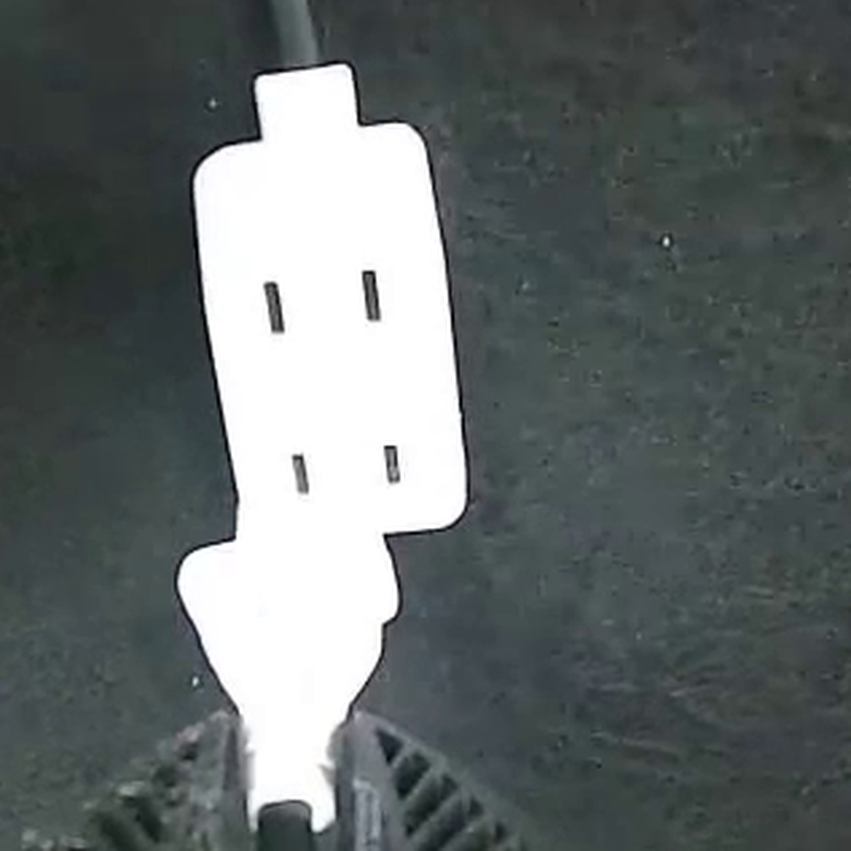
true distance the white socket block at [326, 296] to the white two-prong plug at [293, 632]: 4 centimetres
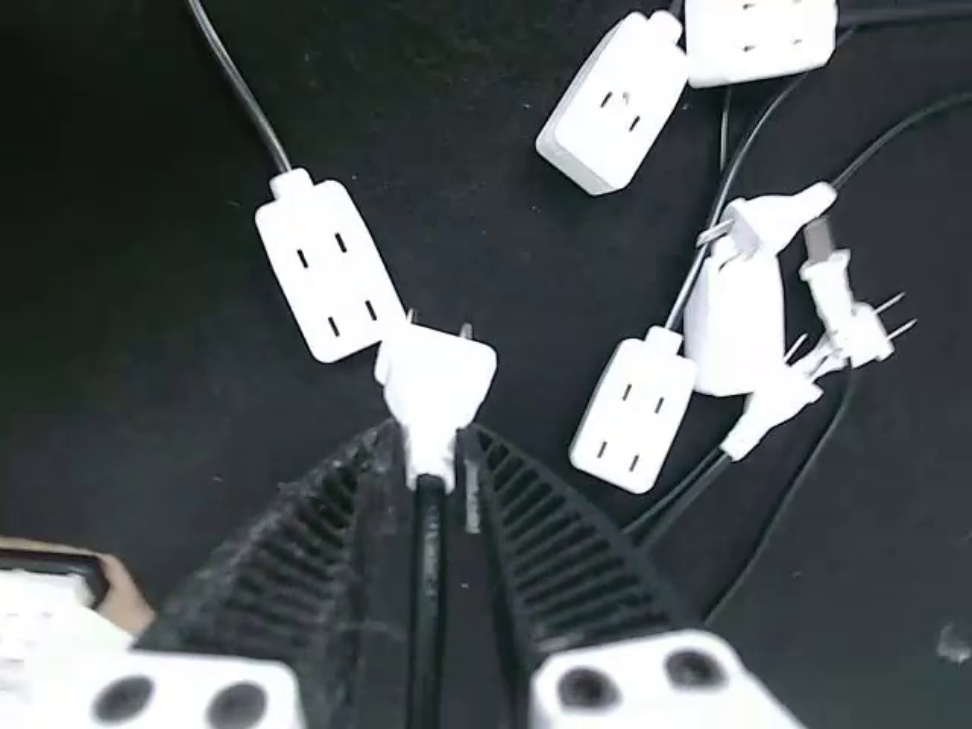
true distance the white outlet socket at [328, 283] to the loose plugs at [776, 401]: 17 centimetres
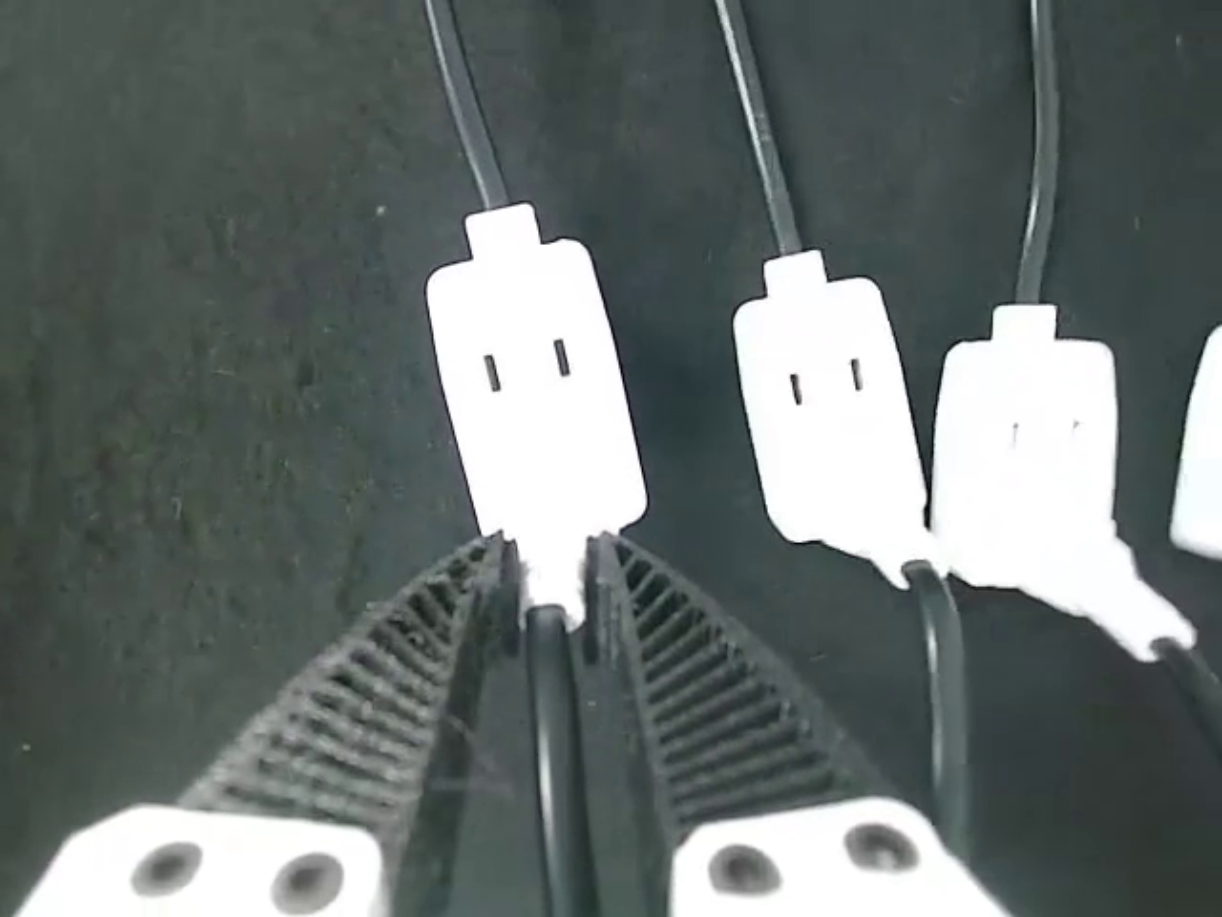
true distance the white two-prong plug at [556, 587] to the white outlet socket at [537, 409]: 3 centimetres
